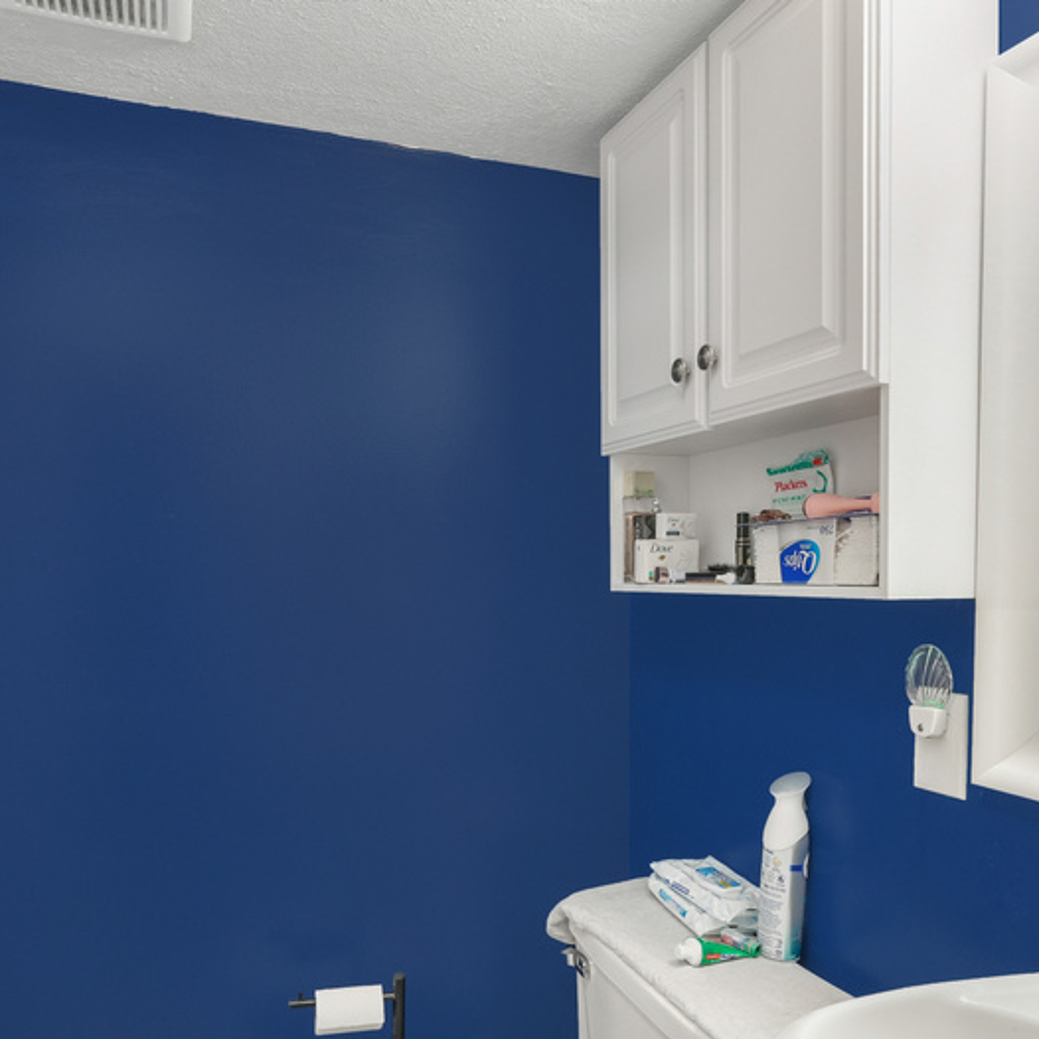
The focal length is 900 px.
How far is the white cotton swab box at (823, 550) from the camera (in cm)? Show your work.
Edges: (753, 549), (878, 549)
Actual span ≈ 17.7 cm
Span in the image = 878 − 753 = 125 px
Distance from the camera = focal length × actual span ÷ span in the image = 900 × 17.7 ÷ 125 = 127.4 cm
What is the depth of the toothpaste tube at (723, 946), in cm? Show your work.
Edges: (675, 955), (757, 940)
Actual span ≈ 13.3 cm
Span in the image = √((757 − 675)² + (955 − 940)²) = 83 px
Distance from the camera = focal length × actual span ÷ span in the image = 900 × 13.3 ÷ 83 = 144.2 cm
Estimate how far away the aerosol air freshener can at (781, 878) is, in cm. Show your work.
Edges: (792, 772), (776, 960)
Actual span ≈ 30.6 cm
Span in the image = √((792 − 776)² + (960 − 772)²) = 189 px
Distance from the camera = focal length × actual span ÷ span in the image = 900 × 30.6 ÷ 189 = 145.7 cm
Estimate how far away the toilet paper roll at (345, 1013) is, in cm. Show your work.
Edges: (314, 1013), (384, 1007)
Actual span ≈ 13.6 cm
Span in the image = √((384 − 314)² + (1013 − 1007)²) = 70 px
Distance from the camera = focal length × actual span ÷ span in the image = 900 × 13.6 ÷ 70 = 174.9 cm
